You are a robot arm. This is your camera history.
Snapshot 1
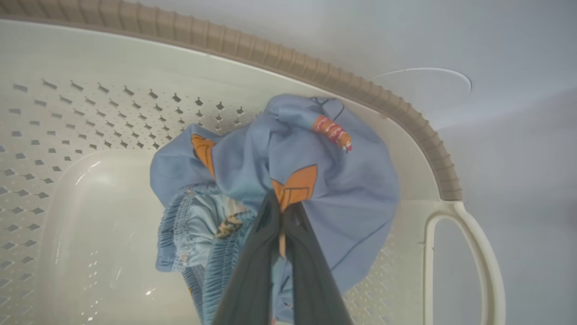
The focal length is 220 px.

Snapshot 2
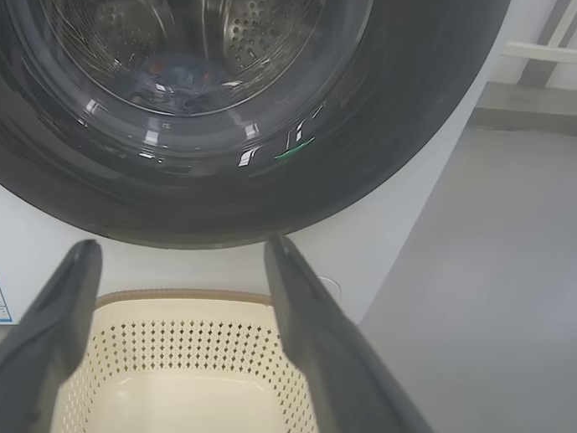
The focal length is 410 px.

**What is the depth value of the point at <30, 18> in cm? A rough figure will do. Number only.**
28

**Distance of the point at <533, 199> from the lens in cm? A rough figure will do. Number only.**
107

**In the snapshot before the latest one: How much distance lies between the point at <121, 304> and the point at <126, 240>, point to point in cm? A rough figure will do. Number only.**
5

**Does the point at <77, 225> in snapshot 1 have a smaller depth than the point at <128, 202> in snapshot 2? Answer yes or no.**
Yes.

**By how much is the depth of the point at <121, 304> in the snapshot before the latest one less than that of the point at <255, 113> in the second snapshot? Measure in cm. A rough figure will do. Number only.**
21

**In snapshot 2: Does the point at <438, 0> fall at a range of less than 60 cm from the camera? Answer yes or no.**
Yes.

